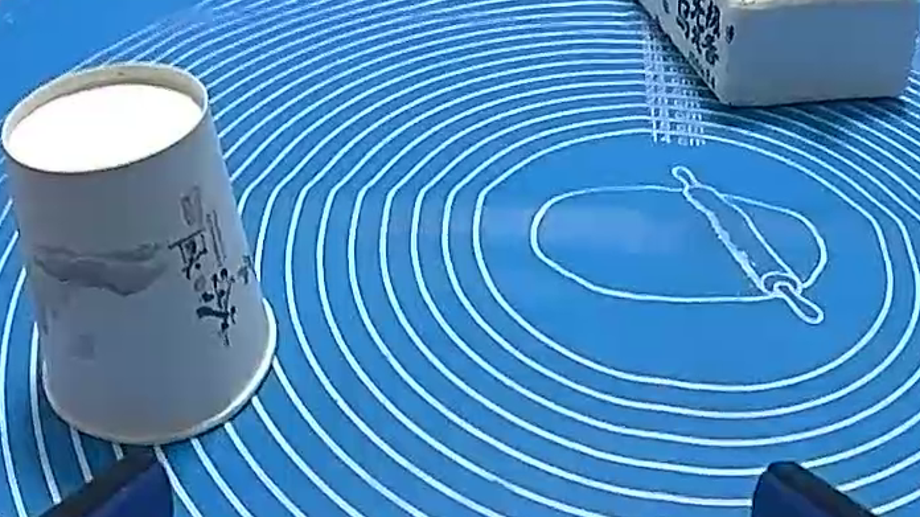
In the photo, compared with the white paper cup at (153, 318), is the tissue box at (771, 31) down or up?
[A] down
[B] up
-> B
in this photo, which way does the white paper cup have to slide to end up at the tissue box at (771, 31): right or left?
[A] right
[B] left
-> A
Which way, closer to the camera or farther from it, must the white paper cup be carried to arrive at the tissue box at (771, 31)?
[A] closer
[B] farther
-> B
